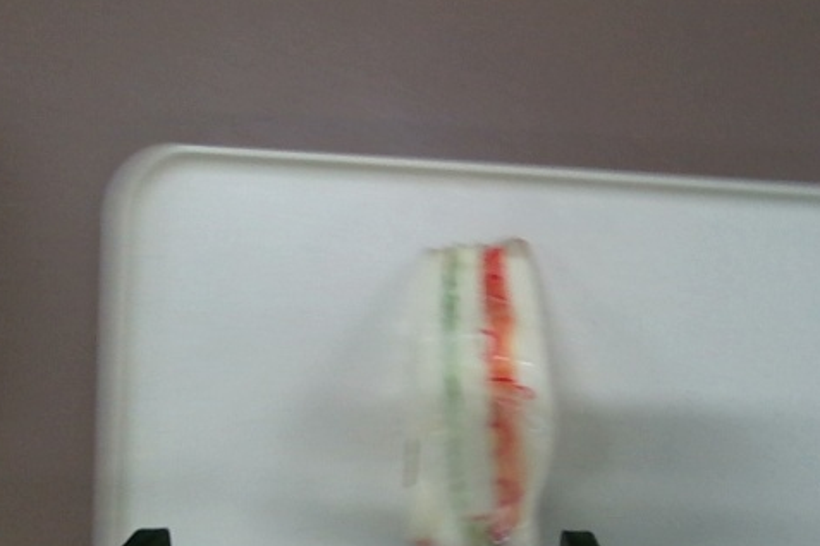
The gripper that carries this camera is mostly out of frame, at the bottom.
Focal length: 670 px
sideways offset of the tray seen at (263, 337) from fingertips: left: 6.1 cm
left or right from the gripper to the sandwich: right
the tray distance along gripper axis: 15.7 cm
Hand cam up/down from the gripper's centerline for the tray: up
